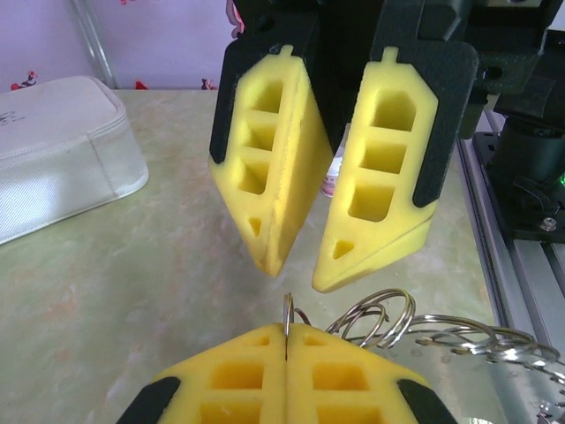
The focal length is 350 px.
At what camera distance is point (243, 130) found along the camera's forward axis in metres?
0.105

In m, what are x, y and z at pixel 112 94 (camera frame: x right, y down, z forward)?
(-0.223, -0.154, 0.452)

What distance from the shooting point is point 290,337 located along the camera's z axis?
0.080 meters

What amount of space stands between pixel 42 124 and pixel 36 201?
0.088 metres

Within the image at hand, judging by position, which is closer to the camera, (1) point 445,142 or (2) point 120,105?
(1) point 445,142

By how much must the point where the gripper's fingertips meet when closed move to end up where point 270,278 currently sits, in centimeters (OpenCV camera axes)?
(-1.2, 2.9, 20.9)

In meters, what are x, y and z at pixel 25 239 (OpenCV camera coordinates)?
(-0.280, 0.031, 0.373)

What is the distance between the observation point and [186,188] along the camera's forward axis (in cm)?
42.7

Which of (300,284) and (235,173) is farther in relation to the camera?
(300,284)

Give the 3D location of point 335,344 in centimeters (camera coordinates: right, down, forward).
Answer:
(1.2, 3.0, 7.7)

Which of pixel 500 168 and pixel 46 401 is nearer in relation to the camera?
pixel 46 401

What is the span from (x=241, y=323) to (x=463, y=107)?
9.14 inches

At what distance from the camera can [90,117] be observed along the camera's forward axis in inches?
15.44

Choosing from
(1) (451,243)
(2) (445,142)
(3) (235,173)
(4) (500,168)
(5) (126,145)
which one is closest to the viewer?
(2) (445,142)

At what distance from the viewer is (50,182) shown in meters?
0.365

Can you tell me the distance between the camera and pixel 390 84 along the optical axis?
0.087 meters

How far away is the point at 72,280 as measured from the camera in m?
0.320

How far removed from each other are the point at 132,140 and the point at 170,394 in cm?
40.7

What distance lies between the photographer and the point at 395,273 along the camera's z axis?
0.296 meters

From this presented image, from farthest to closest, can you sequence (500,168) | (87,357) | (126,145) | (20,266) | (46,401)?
(126,145) > (500,168) > (20,266) > (87,357) > (46,401)

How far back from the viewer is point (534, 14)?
0.099 m

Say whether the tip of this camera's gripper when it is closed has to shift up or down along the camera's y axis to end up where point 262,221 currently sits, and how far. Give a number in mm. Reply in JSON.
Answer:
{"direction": "up", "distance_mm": 27}

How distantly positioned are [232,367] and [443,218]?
1.063ft

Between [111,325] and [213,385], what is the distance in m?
0.251

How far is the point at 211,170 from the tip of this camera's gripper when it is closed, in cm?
5.1

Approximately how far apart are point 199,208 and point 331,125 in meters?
0.282

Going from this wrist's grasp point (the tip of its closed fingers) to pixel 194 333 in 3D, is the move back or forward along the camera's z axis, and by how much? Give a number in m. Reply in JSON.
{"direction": "forward", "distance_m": 0.172}
